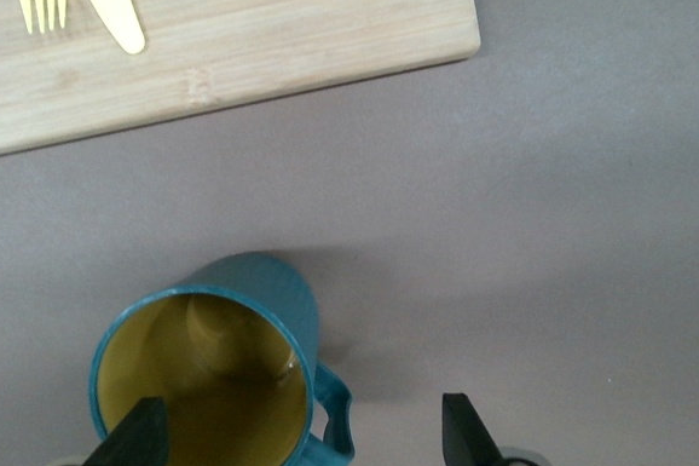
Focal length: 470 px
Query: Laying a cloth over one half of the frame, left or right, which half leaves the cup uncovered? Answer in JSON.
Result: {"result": "right"}
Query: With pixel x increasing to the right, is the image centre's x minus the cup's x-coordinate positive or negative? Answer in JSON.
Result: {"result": "positive"}
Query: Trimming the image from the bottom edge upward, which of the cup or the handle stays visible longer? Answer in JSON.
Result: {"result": "the cup"}
